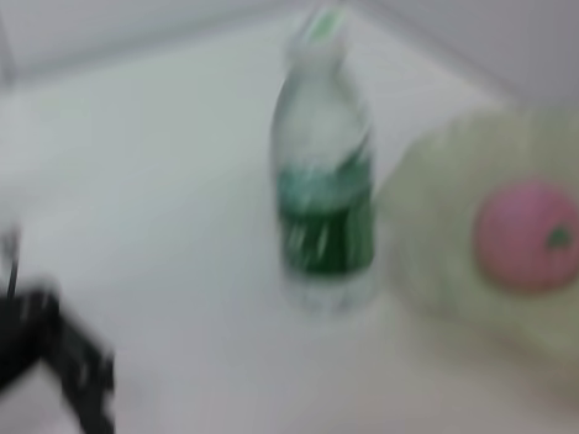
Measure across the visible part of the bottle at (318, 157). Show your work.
Physical size ≈ 5.8 cm
Edge pixels: (272, 161), (373, 153)
Apparent size = √((373 - 272)² + (161 - 153)²) = 101 px
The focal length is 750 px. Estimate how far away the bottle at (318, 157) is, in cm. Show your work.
Distance = focal length × physical size / apparent size = 750 × 5.8 / 101 = 43.1 cm
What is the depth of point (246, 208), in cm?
57.3
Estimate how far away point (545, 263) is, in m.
0.44
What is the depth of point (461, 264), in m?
0.46
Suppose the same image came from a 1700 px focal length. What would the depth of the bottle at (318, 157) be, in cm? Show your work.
Distance = focal length × physical size / apparent size = 1700 × 5.8 / 101 = 97.6 cm
